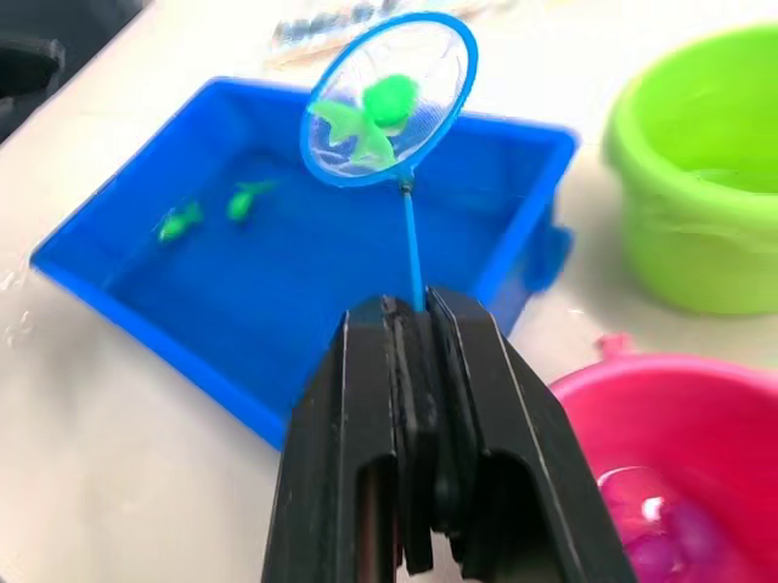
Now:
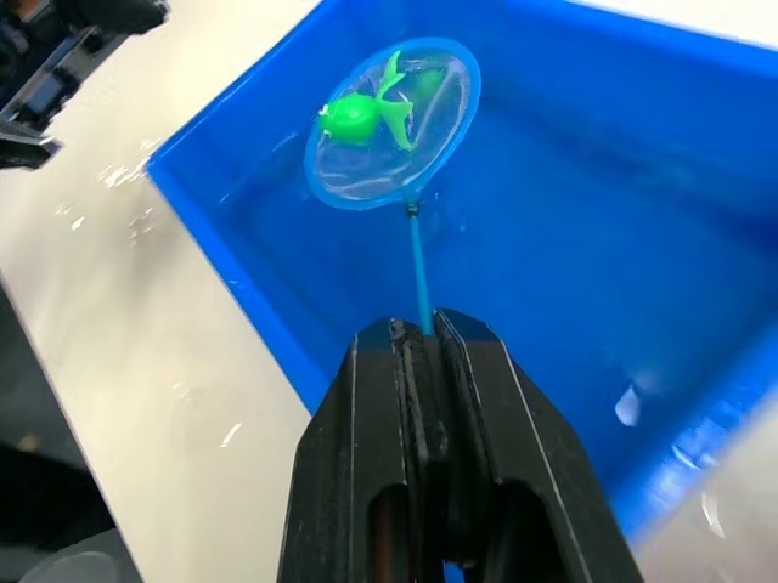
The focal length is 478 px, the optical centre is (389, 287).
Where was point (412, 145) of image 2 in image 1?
moved
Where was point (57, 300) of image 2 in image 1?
out of view
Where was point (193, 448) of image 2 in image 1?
[175, 513]
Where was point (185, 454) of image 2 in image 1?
[167, 521]
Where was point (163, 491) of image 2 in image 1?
[150, 562]
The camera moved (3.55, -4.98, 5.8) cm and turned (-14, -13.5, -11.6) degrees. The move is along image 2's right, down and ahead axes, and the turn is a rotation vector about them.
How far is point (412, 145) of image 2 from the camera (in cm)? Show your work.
Same point in image 1: it moved, so can't triangulate
Estimated depth ≈ 17.9 cm
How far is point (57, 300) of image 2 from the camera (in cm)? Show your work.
Same point in image 1: out of view, so can't triangulate
Estimated depth ≈ 37.5 cm
